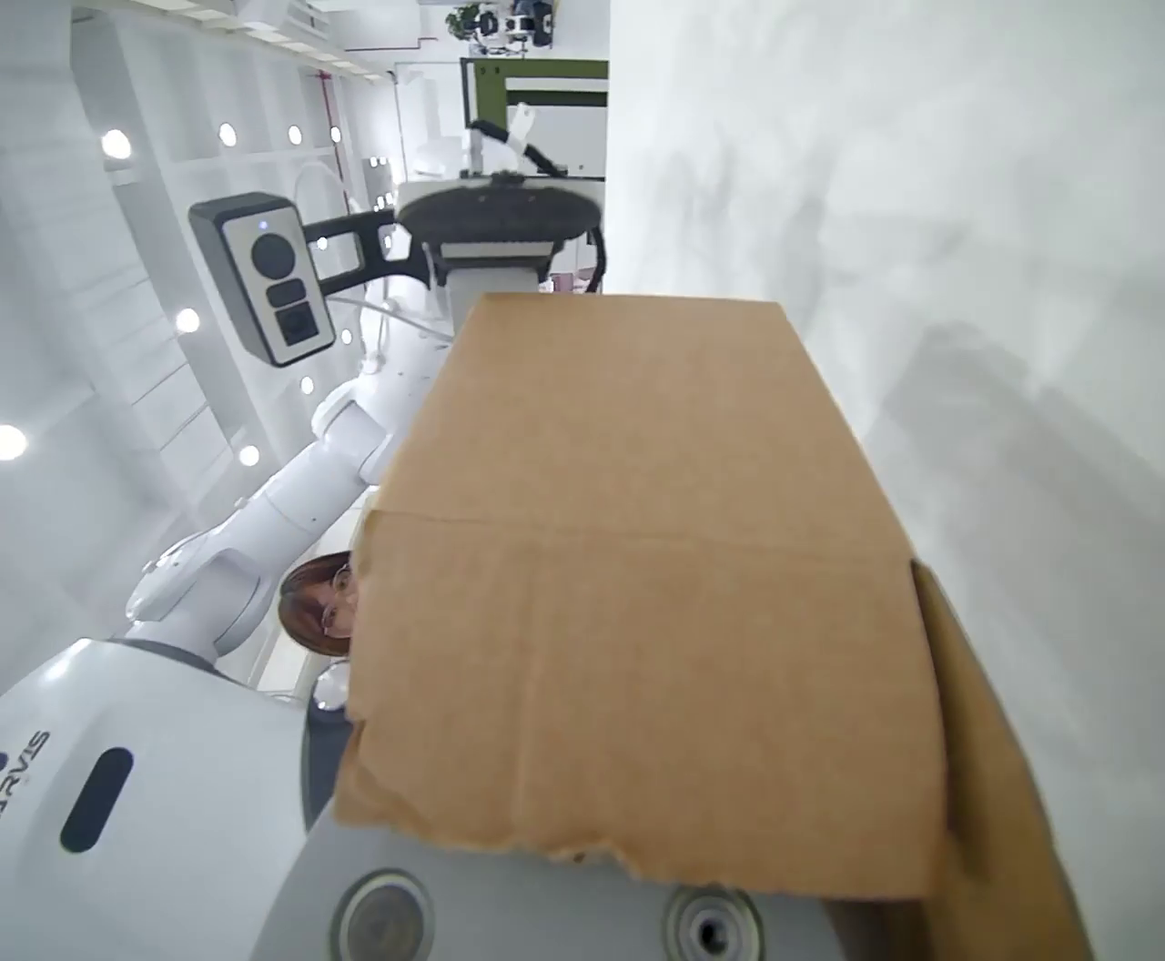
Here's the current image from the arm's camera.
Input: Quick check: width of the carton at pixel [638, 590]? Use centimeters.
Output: 8.1
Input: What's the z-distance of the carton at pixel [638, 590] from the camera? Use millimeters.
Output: 55
